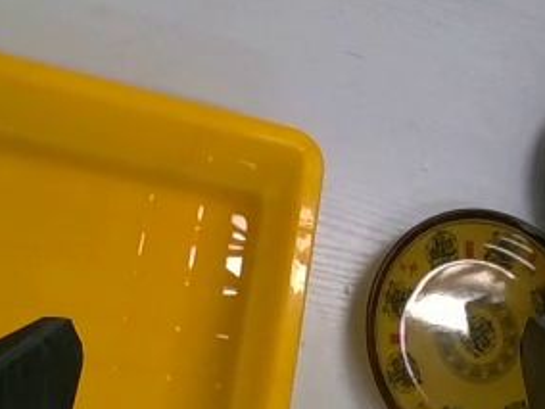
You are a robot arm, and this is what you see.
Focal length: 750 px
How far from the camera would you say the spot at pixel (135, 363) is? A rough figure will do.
Relative to the camera, the spot at pixel (135, 363) sits at a depth of 15 inches.
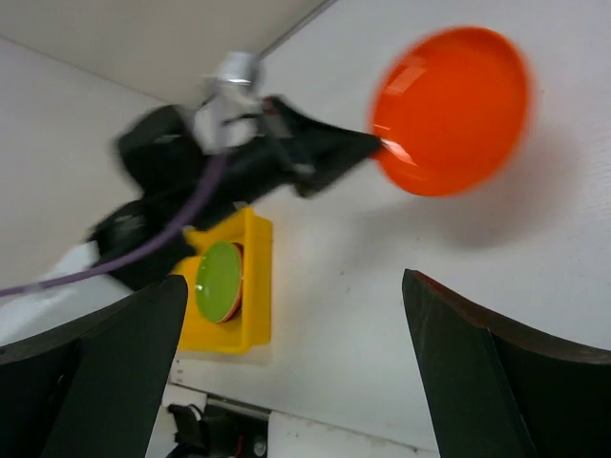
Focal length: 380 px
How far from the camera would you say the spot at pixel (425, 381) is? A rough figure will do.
Relative to the camera, the spot at pixel (425, 381) sits at a depth of 5 inches.
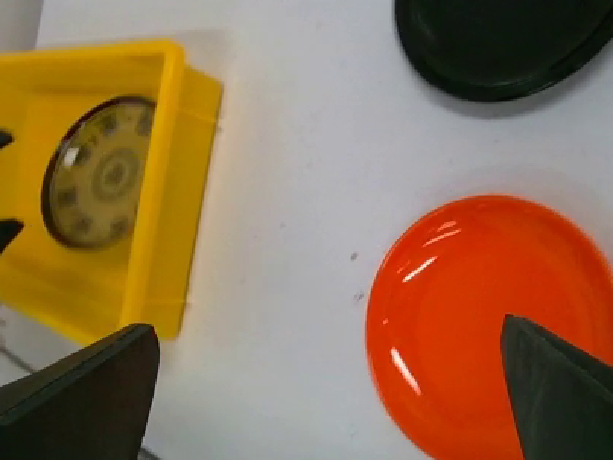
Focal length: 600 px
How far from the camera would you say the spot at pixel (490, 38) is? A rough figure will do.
Relative to the camera, the spot at pixel (490, 38) sits at a depth of 14 inches.
